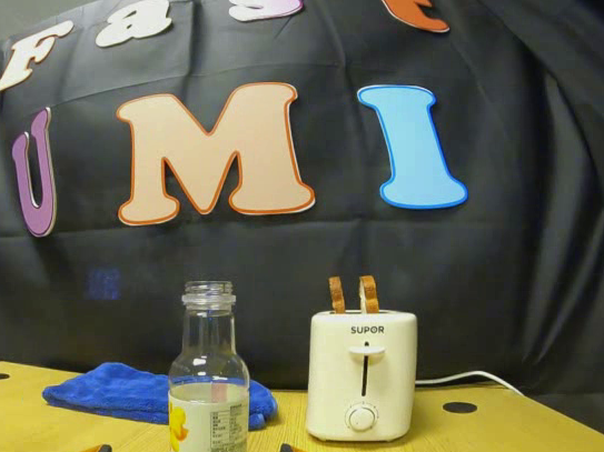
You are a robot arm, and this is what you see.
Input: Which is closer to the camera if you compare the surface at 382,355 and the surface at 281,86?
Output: surface at 382,355
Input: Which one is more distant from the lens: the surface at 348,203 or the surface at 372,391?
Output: surface at 348,203
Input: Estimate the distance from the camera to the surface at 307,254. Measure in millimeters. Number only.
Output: 610
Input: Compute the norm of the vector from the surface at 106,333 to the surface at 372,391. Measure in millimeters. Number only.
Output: 533
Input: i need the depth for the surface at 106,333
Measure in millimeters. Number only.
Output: 589
